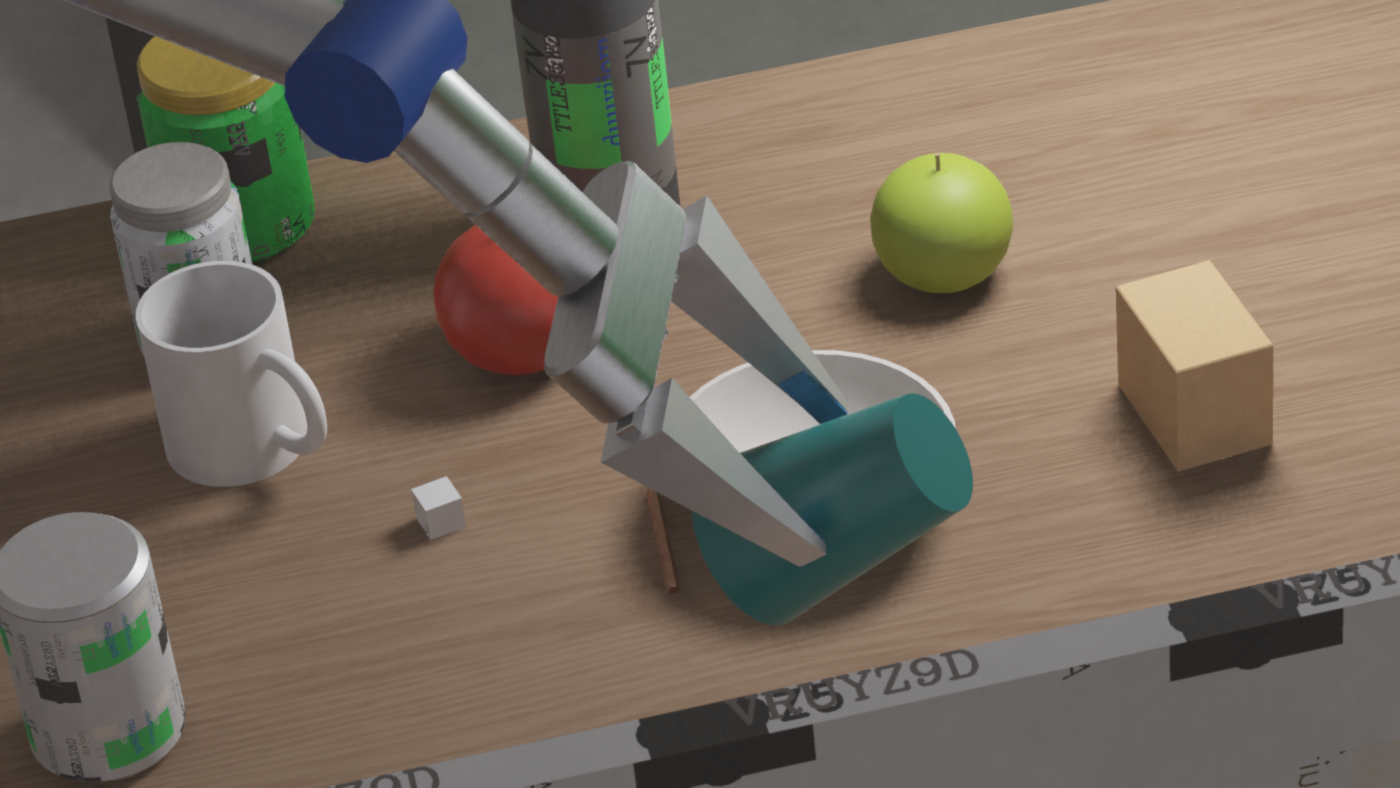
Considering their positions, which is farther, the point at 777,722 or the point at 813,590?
the point at 813,590

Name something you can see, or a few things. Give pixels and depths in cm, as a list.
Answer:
- mug (226, 375): 198.3 cm
- box (1195, 365): 193.5 cm

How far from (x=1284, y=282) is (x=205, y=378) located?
56.0cm

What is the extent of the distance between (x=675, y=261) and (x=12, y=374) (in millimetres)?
536

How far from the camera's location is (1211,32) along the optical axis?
2264 mm

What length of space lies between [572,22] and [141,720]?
43.4 centimetres

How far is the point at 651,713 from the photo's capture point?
1873 millimetres

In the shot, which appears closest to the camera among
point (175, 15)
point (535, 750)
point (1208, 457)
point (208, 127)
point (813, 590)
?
point (535, 750)

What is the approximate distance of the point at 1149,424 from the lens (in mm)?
1997

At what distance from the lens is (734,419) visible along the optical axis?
2.004 meters

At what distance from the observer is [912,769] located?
4.453 feet

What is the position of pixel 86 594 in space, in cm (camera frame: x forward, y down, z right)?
(180.5, 9.0, -27.6)

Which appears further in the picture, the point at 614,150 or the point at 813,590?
the point at 614,150

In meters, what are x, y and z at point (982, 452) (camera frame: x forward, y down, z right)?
(1.998, 0.029, 0.141)

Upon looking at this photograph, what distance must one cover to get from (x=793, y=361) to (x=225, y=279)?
384 millimetres

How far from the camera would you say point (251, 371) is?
198.9 centimetres

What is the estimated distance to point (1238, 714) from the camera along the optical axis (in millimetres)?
1376

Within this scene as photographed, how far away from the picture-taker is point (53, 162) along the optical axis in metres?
3.767
